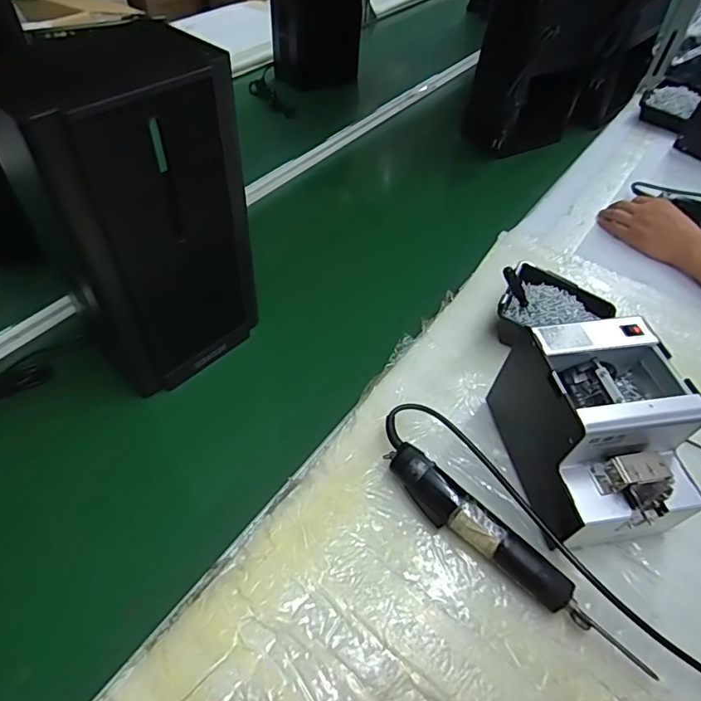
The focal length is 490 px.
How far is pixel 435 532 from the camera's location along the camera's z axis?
501mm

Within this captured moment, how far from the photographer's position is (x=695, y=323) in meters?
0.726

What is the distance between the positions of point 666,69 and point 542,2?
0.671 m

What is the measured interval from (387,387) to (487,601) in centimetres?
25.1

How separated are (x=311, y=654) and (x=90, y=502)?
1.474 ft

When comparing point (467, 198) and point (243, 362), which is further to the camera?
point (467, 198)

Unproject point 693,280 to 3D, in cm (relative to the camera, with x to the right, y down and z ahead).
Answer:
(52.8, -10.8, 77.9)

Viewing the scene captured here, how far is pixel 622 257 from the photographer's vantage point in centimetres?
80.4

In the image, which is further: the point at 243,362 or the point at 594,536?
the point at 243,362

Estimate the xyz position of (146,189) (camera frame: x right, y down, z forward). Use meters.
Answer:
(-0.186, -0.146, 0.435)

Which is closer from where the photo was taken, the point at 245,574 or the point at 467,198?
the point at 245,574

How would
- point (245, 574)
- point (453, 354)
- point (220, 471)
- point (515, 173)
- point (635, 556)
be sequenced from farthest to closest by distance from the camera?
point (515, 173), point (220, 471), point (453, 354), point (635, 556), point (245, 574)

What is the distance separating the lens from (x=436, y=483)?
1.648 ft

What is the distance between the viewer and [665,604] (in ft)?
1.556

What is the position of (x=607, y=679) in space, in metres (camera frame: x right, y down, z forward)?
(0.219, 0.282, 0.433)

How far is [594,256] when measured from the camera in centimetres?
80.8

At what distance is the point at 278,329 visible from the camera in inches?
30.81

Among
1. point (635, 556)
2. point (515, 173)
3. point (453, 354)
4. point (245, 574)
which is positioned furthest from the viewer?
point (515, 173)

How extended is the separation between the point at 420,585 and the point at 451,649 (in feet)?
0.185

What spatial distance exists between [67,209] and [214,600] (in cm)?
36.8

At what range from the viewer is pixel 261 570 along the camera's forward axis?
461 millimetres

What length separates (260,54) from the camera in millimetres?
1366

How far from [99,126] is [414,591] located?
48.3 centimetres
